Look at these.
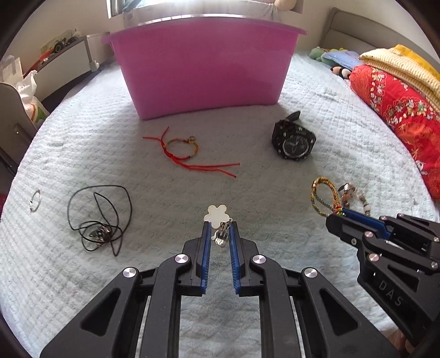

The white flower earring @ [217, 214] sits 5.1 inches from the camera.
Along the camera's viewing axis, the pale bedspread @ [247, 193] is 7.8 inches out.
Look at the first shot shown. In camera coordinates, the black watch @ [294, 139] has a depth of 8.4 inches.
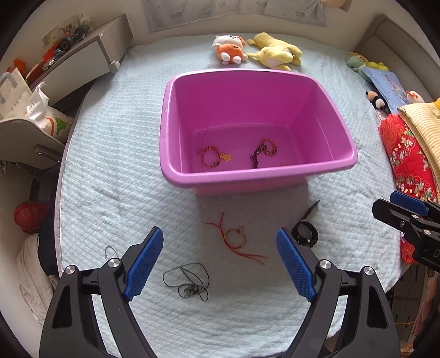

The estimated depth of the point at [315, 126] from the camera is 14.0 inches.
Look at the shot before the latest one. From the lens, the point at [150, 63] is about 7.7 inches away.
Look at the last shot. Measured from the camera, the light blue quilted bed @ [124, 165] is 16.7 inches away.
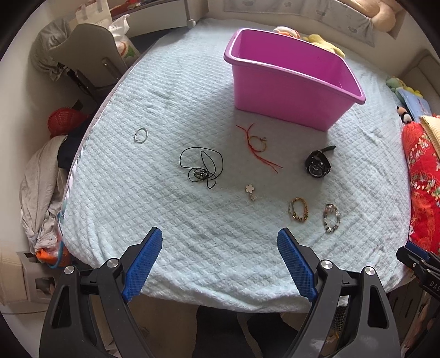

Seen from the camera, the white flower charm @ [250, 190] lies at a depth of 14.9 inches.
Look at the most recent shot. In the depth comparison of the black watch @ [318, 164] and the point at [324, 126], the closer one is the black watch @ [318, 164].
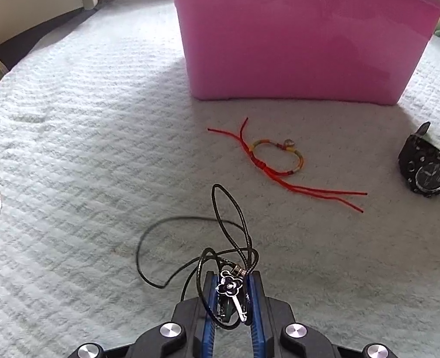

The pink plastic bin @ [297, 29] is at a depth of 9.4 inches.
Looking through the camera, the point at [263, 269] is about 7.0 inches away.
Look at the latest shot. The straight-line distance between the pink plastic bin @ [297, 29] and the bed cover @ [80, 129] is 10.7 inches.
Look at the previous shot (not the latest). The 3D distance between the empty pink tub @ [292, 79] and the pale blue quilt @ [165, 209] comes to 16.0 inches.
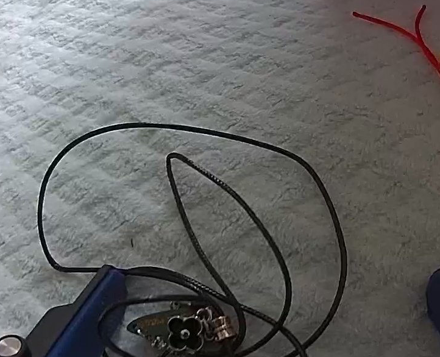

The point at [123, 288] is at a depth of 4.3 inches.
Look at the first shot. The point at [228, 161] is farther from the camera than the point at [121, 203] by 1.6 inches.
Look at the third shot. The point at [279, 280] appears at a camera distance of 12.4 inches.
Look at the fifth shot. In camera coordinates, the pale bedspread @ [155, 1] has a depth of 8.5 inches.
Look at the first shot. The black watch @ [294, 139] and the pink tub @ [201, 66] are 7.3 inches apart.
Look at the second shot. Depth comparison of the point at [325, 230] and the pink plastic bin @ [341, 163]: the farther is the point at [325, 230].
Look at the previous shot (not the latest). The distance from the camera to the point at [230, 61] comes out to 10.8 inches.
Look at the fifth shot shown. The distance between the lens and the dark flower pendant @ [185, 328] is 4.0 inches.
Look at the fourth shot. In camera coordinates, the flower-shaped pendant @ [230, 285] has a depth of 4.5 inches.
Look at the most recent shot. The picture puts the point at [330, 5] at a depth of 7.3 inches.
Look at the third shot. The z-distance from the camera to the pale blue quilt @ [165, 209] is 14.7 inches.
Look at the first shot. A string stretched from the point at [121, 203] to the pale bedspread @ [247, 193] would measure 6.2 inches.
